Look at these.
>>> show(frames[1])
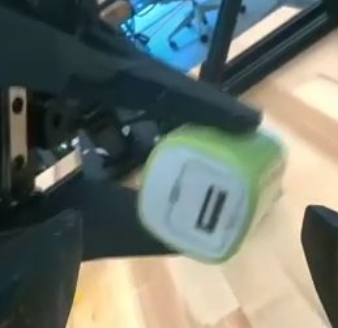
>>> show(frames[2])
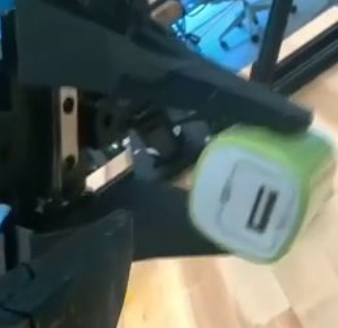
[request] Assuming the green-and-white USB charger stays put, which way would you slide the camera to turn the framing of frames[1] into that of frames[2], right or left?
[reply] Left.
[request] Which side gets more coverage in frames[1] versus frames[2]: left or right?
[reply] Right.
